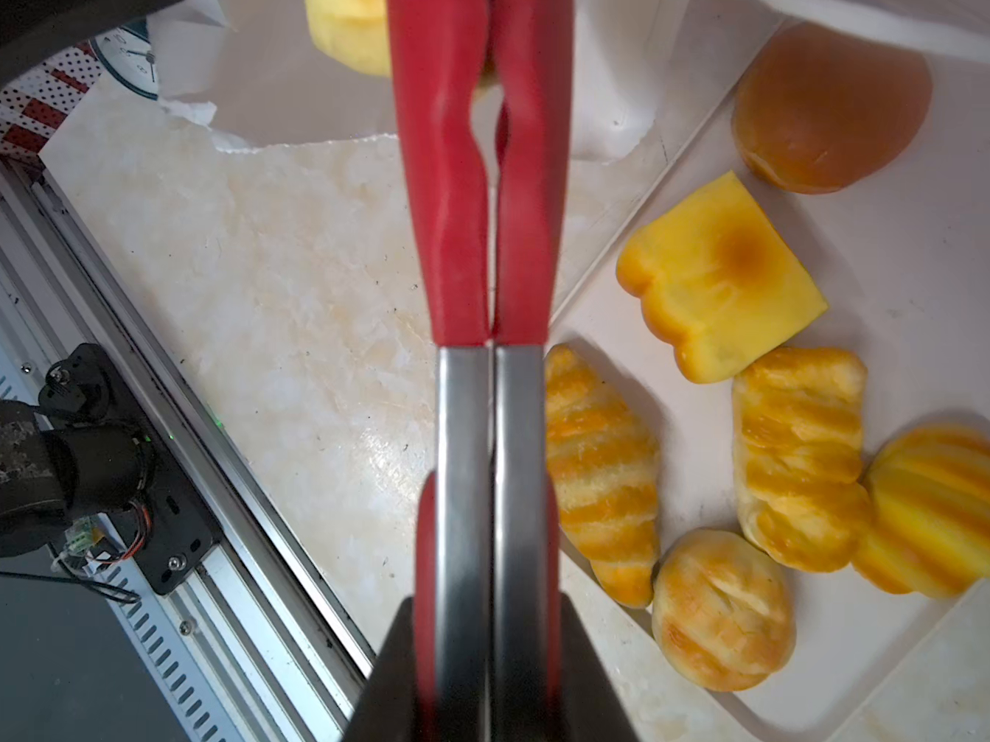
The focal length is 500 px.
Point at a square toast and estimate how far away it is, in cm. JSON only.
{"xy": [722, 278], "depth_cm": 27.1}
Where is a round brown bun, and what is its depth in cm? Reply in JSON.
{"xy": [830, 109], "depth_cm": 26.9}
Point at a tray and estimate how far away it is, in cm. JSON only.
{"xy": [854, 642], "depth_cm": 29.2}
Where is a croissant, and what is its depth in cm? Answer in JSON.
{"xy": [602, 470], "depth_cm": 28.1}
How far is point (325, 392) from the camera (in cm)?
37.5
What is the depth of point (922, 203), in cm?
29.6
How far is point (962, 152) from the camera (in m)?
0.29
